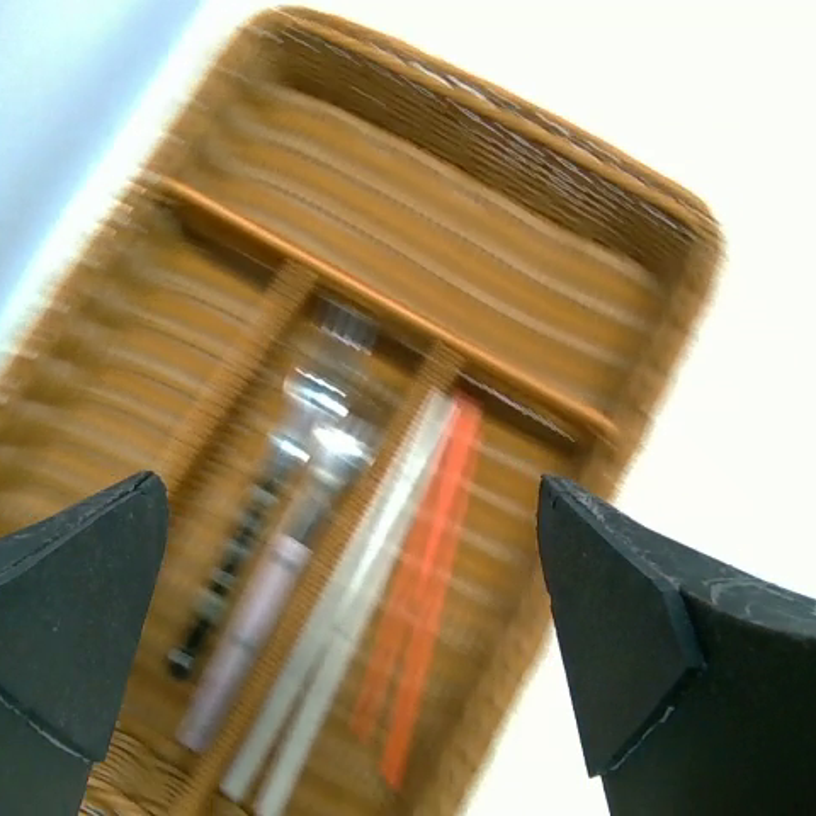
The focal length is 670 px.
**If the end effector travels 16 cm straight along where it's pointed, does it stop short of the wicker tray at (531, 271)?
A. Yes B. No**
A

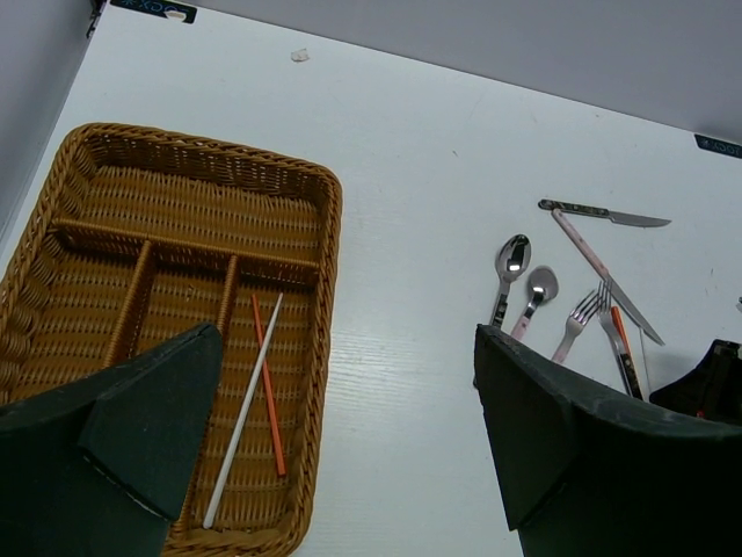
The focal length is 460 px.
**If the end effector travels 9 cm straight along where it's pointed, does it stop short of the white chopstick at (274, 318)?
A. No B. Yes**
B

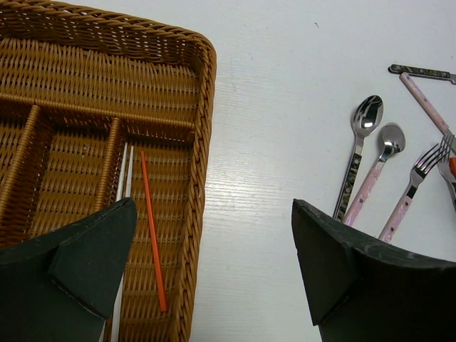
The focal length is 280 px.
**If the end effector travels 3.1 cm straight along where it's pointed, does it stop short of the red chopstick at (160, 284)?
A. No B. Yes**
A

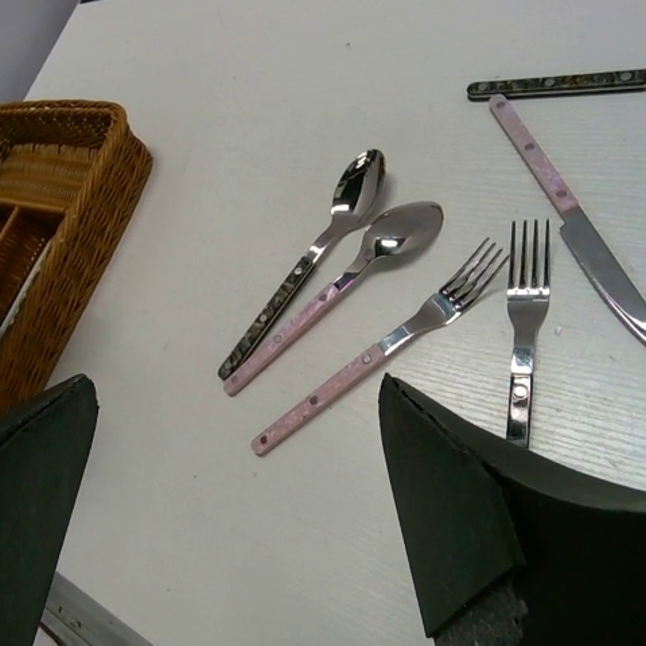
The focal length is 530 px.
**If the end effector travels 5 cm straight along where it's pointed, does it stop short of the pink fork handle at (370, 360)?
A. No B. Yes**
B

